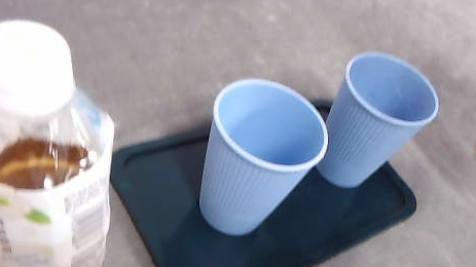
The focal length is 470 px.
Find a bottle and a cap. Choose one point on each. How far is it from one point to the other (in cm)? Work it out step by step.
Bottle: at (27, 142), depth ≈ 17.4 cm
Cap: at (22, 56), depth ≈ 15.8 cm
Gap across the image ≈ 2.8 cm
Depth gap = 17.4 - 15.8 = 1.6 cm
Straight-line distance = √(gap across the image² + depth gap²) = √(2.8² + 1.6²) = 3.2 cm
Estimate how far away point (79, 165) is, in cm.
18.6
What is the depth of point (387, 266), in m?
0.420
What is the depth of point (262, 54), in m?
0.541
